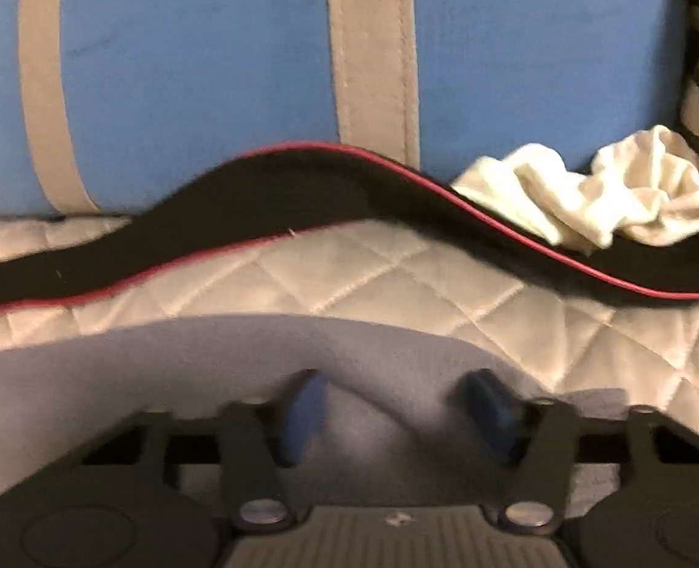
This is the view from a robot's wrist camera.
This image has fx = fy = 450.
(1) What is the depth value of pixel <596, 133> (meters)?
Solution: 0.202
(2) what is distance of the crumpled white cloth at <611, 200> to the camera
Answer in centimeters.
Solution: 16.4
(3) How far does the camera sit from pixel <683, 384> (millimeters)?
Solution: 145
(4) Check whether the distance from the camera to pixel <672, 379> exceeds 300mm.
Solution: no
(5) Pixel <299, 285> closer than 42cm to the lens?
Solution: yes
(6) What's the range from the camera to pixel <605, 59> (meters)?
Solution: 0.184
